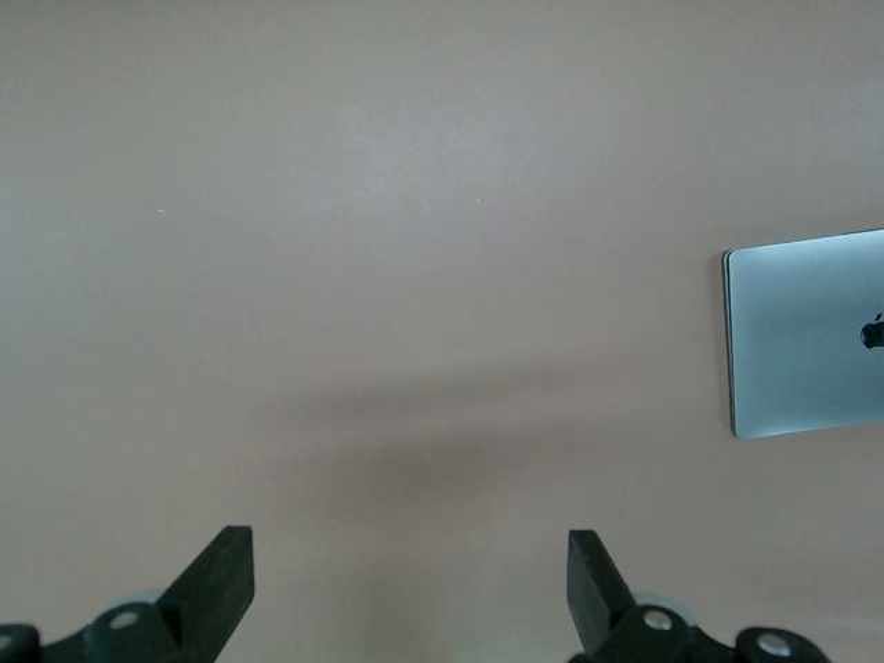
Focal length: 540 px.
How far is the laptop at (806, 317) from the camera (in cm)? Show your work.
Real span ≈ 20.7 cm
Opposite edges: (803, 240), (812, 428)
Apparent span = √((812 - 803)² + (428 - 240)²) = 188 px
Depth = focal length · real span / apparent span = 540 · 20.7 / 188 = 59.5 cm
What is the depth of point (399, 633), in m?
0.627
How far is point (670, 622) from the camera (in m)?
0.102
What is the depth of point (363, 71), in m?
0.531
